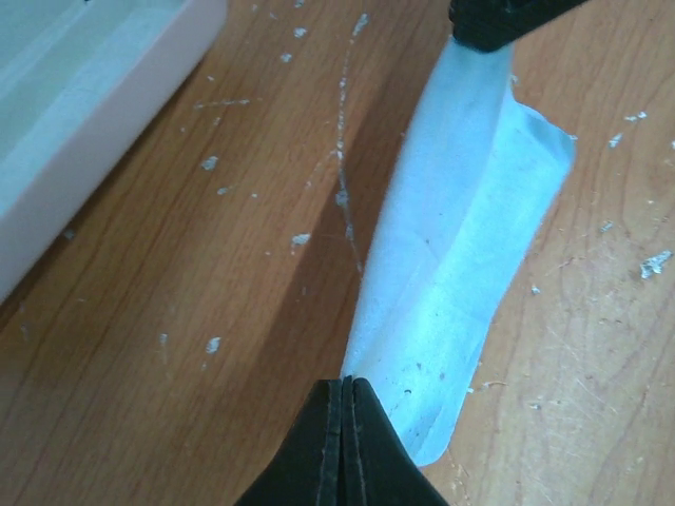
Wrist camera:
Input: Estimate depth: the spot at (x=324, y=326). Measure in centimetres. A rough figure will do. Number only.
Output: 14
Input: The spot at (x=145, y=242) — depth in centimetres? A rough figure will do. Number only.
Output: 15
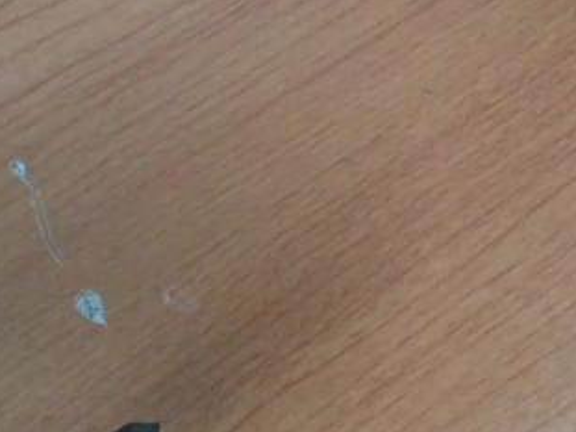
Input: Estimate depth: the spot at (x=552, y=193). Measure in centimetres. A rough figure will do. Number only.
Output: 16
Input: The spot at (x=295, y=323) — depth in centimetres? A rough figure will do. Number only.
Output: 16
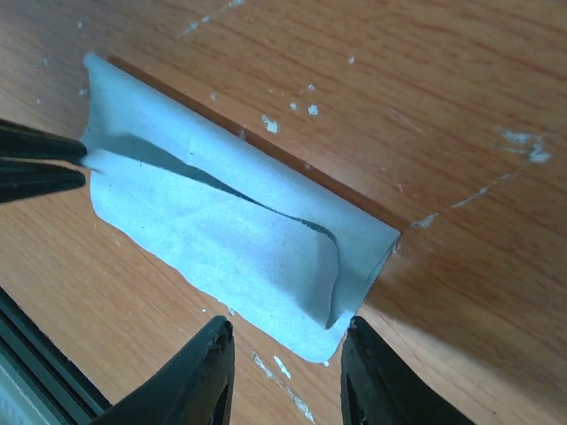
Input: Estimate depth: the spot at (x=300, y=248). Measure in centimetres. A rough figure will do. Number only.
Output: 12
Input: The spot at (x=452, y=174) — depth in centimetres? A rough figure will do. Number only.
Output: 9
